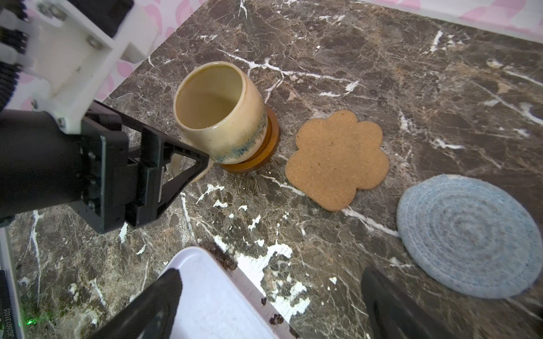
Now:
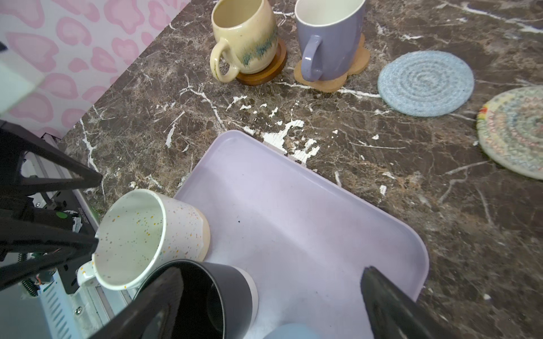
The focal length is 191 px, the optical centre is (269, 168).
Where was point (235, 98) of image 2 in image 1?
[209, 187]
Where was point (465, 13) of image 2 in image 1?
[526, 122]
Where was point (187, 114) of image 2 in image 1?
hidden
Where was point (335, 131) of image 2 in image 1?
[333, 279]
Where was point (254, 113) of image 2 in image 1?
[231, 217]
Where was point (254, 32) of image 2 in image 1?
[228, 137]
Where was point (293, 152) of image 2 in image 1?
[273, 298]
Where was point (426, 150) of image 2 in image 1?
out of view
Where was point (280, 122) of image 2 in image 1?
[261, 241]
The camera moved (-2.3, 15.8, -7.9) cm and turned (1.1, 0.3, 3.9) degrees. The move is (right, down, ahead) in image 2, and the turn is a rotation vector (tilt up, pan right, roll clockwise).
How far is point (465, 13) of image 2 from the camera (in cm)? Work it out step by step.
In image 1: (526, 122)
Lens distortion: small, but non-square pixels can throw off triangulation
Depth by eye ≈ 28.7 cm
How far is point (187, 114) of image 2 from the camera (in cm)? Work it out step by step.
In image 1: hidden, so can't triangulate
Depth by eye ≈ 37.3 cm
